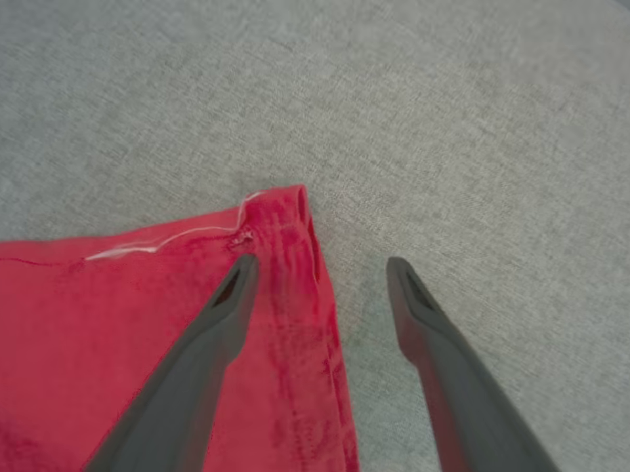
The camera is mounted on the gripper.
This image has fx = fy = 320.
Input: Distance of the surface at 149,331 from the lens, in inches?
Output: 4.7
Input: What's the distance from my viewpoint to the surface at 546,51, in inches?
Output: 5.6
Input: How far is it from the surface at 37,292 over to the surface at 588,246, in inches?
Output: 8.8
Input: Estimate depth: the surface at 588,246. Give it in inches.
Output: 5.4
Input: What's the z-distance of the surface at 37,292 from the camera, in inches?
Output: 4.6
